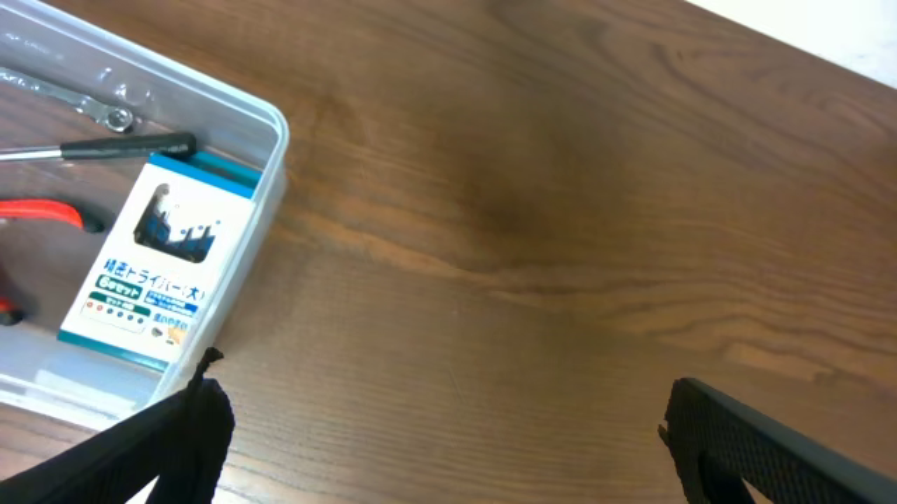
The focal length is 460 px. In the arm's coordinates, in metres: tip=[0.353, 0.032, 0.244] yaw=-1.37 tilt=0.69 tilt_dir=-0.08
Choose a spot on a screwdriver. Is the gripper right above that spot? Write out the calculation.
Screwdriver: at (173, 144)
Where the gripper would land: (369, 372)
Gap right in the image ~ -0.148 m
Gap up in the image ~ 0.157 m
Image right, in the arm's axes = (cos(yaw), sin(yaw)) = (cos(-1.37), sin(-1.37)) = (0.199, -0.980)
Image up, in the arm's axes = (-sin(yaw), cos(yaw)) = (0.980, 0.199)
Move = gap right * image right + gap up * image up = -0.148 * (0.199, -0.980) + 0.157 * (0.980, 0.199) = (0.124, 0.176) m
Goal = tip + move = (0.353, 0.032) + (0.124, 0.176) = (0.477, 0.208) m
Distance to move = sqrt(0.124**2 + 0.176**2) = 0.215 m
Lined up (within 0.02 m)? 0.215 >= 0.02, so no
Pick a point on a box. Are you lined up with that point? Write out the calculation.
Box: at (66, 382)
Where the gripper would land: (369, 372)
Gap right in the image ~ -0.195 m
Gap up in the image ~ -0.008 m
Image right, in the arm's axes = (cos(yaw), sin(yaw)) = (cos(-1.37), sin(-1.37)) = (0.199, -0.980)
Image up, in the arm's axes = (-sin(yaw), cos(yaw)) = (0.980, 0.199)
Move = gap right * image right + gap up * image up = -0.195 * (0.199, -0.980) + (-0.008) * (0.980, 0.199) = (-0.047, 0.190) m
Goal = tip + move = (0.353, 0.032) + (-0.047, 0.190) = (0.306, 0.222) m
Distance to move = sqrt((-0.047)**2 + 0.190**2) = 0.196 m
Lined up (within 0.02 m)? 0.196 >= 0.02, so no
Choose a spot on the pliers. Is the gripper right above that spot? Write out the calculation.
Pliers: at (48, 210)
Where the gripper would land: (369, 372)
Gap right in the image ~ -0.218 m
Gap up in the image ~ 0.104 m
Image right, in the arm's axes = (cos(yaw), sin(yaw)) = (cos(-1.37), sin(-1.37)) = (0.199, -0.980)
Image up, in the arm's axes = (-sin(yaw), cos(yaw)) = (0.980, 0.199)
Move = gap right * image right + gap up * image up = -0.218 * (0.199, -0.980) + 0.104 * (0.980, 0.199) = (0.059, 0.234) m
Goal = tip + move = (0.353, 0.032) + (0.059, 0.234) = (0.412, 0.266) m
Distance to move = sqrt(0.059**2 + 0.234**2) = 0.241 m
Lined up (within 0.02 m)? 0.241 >= 0.02, so no
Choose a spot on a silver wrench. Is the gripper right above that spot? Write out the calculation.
Silver wrench: at (114, 116)
Where the gripper would land: (369, 372)
Gap right in the image ~ -0.191 m
Gap up in the image ~ 0.178 m
Image right, in the arm's axes = (cos(yaw), sin(yaw)) = (cos(-1.37), sin(-1.37)) = (0.199, -0.980)
Image up, in the arm's axes = (-sin(yaw), cos(yaw)) = (0.980, 0.199)
Move = gap right * image right + gap up * image up = -0.191 * (0.199, -0.980) + 0.178 * (0.980, 0.199) = (0.136, 0.223) m
Goal = tip + move = (0.353, 0.032) + (0.136, 0.223) = (0.489, 0.255) m
Distance to move = sqrt(0.136**2 + 0.223**2) = 0.261 m
Lined up (within 0.02 m)? 0.261 >= 0.02, so no
